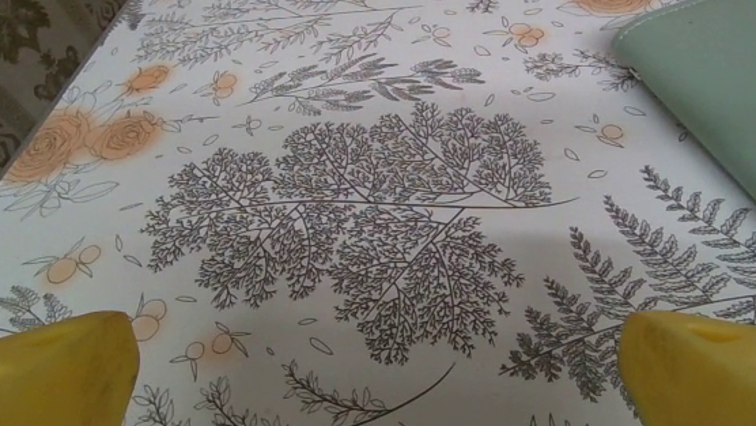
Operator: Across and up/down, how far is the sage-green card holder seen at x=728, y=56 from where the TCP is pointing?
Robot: 12.3 cm to the right and 1.5 cm up.
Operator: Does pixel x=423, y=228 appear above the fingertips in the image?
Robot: Yes.
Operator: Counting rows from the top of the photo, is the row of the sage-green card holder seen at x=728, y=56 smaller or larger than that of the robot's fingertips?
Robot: The row number is smaller for the sage-green card holder seen at x=728, y=56.
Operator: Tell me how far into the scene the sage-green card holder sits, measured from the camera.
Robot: Depth: 19.2 cm.
